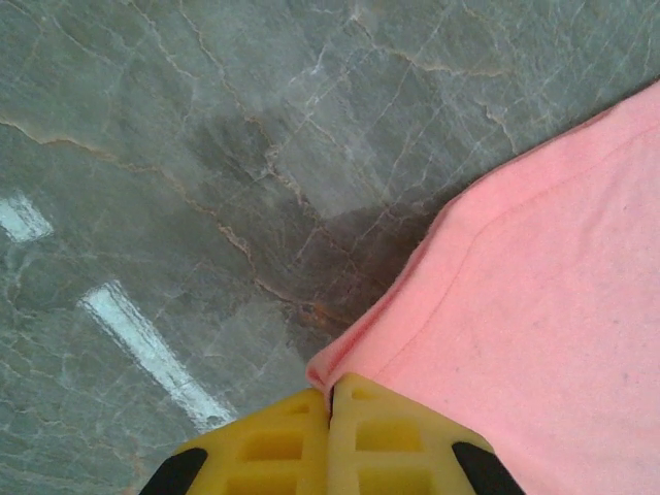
Operator: How far does the spot at (59,359) lie from the point of view of this shot?
Robot: 0.139 m
Operator: Is the distance from the camera to the spot at (501,20) smaller than the distance from the camera to the spot at (552,363)? (yes/no)
Robot: Yes
Operator: how far away is the spot at (21,267) from the camera in this shot
Robot: 0.130 m
Operator: Determine whether the spot at (582,226) is positioned at a distance of less than 0.33 m from the camera. (yes/no)
Robot: Yes
